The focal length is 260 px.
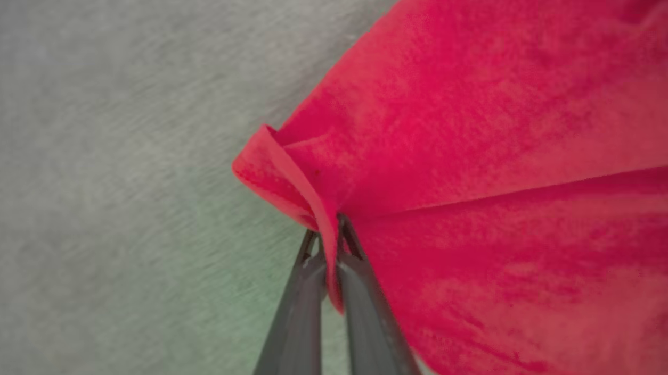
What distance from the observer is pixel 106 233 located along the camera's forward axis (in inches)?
4.74

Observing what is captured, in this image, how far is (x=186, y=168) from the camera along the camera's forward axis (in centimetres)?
11.8

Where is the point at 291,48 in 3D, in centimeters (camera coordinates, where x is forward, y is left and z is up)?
(11.6, 1.9, 6.3)

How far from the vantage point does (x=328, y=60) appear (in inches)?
4.52

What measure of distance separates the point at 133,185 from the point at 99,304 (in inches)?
2.39

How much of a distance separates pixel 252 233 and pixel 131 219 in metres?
0.058

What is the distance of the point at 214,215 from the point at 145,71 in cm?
7.6

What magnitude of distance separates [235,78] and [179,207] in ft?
0.209

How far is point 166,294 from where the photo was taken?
0.395 ft

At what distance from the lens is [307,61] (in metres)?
0.115

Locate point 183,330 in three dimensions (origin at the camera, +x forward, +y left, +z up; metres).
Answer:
(0.121, 0.070, -0.067)

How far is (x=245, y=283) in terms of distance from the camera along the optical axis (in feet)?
0.390

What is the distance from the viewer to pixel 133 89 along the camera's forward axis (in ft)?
0.390

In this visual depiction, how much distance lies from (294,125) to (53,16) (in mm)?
143

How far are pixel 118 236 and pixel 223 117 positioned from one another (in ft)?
0.247

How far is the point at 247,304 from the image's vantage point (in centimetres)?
12.0

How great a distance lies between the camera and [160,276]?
0.120 meters

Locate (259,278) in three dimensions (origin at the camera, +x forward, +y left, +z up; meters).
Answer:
(0.119, 0.034, -0.041)
